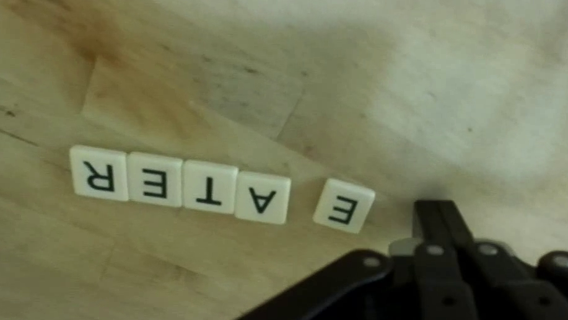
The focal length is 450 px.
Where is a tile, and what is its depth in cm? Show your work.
Pixel: (97, 163)
Opposite edges: (71, 169), (126, 177)
Size in pixels = √((126 − 71)² + (177 − 169)²) = 56 px
Real size ≈ 1.9 cm
Depth = focal length × real size ÷ size in pixels = 450 × 1.9 ÷ 56 = 15.3 cm
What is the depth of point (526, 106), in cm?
15.2
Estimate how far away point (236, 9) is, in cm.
13.5
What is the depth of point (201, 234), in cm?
17.7
